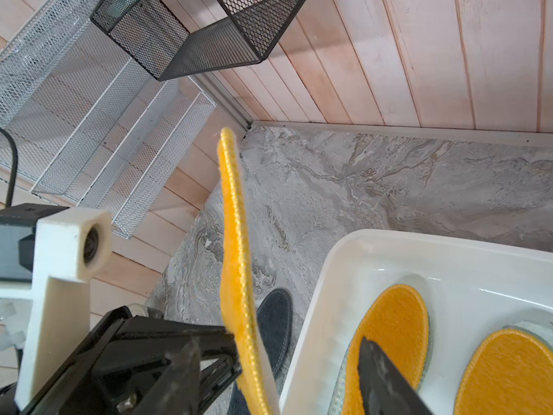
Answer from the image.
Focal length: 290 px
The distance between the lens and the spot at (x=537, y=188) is 31.2cm.
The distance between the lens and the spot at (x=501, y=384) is 24.9cm.
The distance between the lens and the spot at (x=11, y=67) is 47.6cm.
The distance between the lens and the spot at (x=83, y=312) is 16.2cm.
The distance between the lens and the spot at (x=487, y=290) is 29.2cm.
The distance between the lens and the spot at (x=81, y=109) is 53.9cm.
